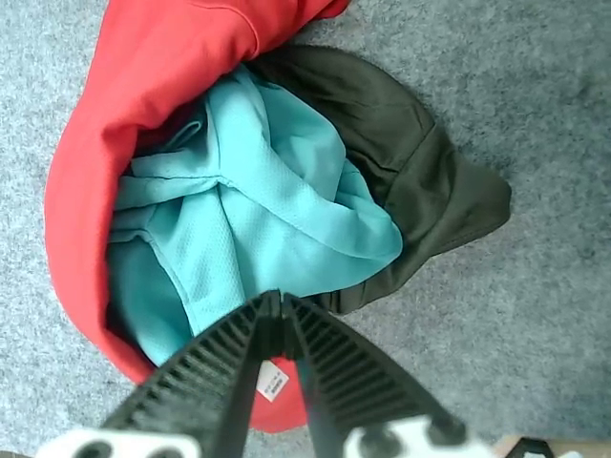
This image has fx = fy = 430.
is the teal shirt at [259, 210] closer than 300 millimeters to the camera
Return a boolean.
True
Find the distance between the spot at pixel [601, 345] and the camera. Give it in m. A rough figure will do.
0.23
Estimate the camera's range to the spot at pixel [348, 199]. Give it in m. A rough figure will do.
0.22
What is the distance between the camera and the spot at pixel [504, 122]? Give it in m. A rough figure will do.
0.24
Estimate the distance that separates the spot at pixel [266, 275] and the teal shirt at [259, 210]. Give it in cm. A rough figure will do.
3
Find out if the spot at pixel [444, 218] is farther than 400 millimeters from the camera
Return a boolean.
False
